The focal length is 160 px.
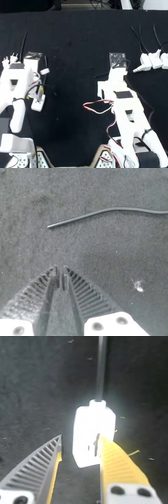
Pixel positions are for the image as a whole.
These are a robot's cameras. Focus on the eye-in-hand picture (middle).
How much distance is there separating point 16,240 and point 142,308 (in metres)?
0.14

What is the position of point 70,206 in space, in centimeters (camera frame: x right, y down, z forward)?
(-1.3, -4.6, 15.9)

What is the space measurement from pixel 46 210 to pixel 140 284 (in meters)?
0.12

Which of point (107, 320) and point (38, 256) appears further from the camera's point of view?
point (38, 256)

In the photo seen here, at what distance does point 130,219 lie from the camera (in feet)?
0.52

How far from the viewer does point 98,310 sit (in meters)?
0.09

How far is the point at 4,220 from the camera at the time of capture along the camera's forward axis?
0.16m

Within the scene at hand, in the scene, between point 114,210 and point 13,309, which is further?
point 114,210

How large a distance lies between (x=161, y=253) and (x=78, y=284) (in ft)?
0.30

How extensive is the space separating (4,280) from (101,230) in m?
0.11

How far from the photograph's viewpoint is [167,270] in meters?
0.15

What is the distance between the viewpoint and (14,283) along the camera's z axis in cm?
15.6

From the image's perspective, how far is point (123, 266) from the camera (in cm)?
15.4

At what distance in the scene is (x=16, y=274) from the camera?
156 mm

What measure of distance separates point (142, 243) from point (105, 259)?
38mm

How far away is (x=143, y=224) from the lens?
157 mm

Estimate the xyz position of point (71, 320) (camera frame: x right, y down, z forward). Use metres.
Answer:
(-0.012, 0.065, 0.152)

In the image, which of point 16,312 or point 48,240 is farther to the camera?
point 48,240

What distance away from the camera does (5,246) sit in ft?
0.52

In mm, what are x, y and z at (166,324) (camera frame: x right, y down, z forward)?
(75, 66, 150)

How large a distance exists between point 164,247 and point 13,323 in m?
0.14
